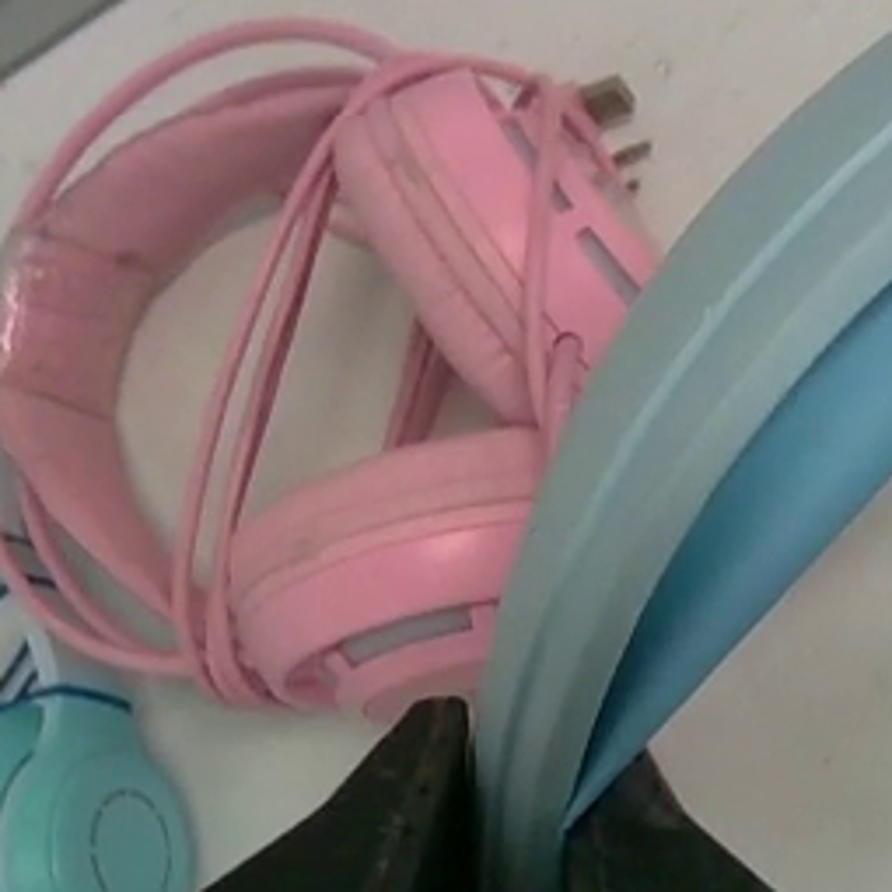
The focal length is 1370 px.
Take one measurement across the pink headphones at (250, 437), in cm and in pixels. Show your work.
Actual span ≈ 16.4 cm
Edges: (148, 674), (417, 55)
Apparent span = √((417 − 148)² + (674 − 55)²) = 675 px
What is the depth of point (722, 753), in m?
0.362
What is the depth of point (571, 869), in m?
0.101
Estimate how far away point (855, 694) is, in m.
0.353
